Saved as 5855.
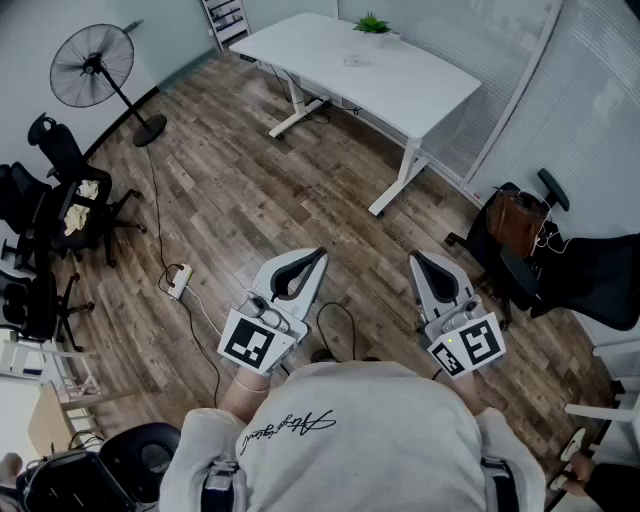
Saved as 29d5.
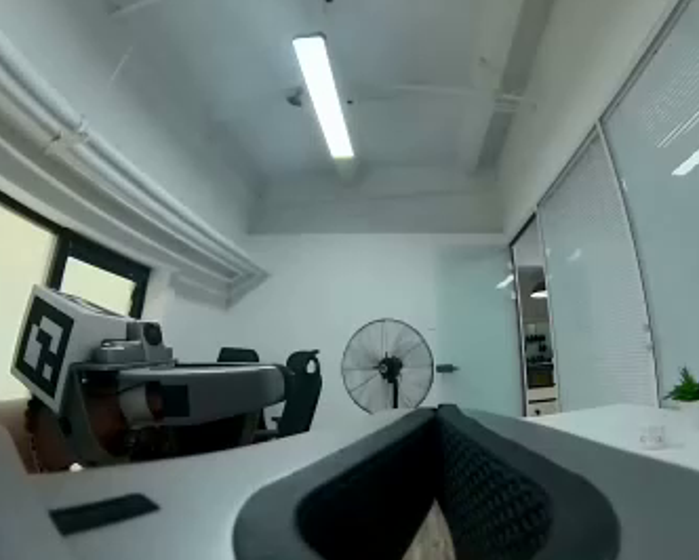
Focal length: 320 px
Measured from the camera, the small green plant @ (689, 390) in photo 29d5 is 0.6 metres away.
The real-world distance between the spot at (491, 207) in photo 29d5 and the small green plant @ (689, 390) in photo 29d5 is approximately 3.0 metres.
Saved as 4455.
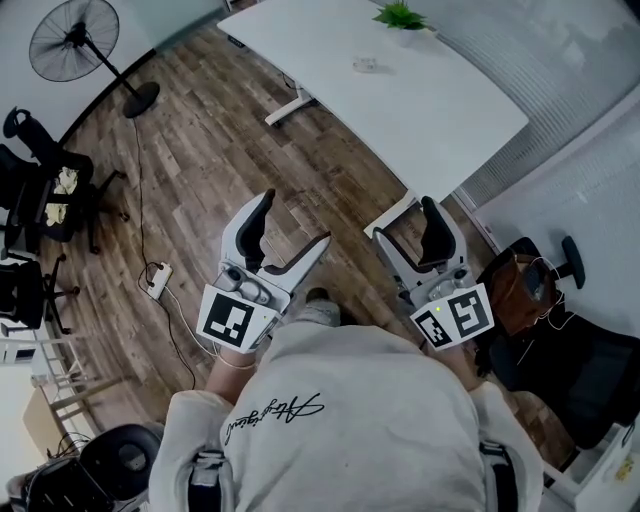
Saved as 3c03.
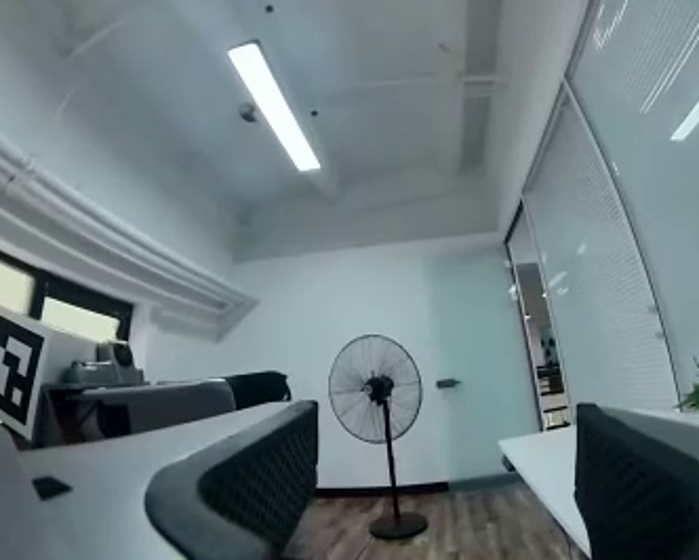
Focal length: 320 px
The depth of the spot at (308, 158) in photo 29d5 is 3.6 metres.
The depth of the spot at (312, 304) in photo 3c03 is 3.4 metres.
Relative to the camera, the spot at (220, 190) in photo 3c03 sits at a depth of 3.6 metres.
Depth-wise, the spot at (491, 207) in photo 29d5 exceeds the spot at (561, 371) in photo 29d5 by 1.4 metres.
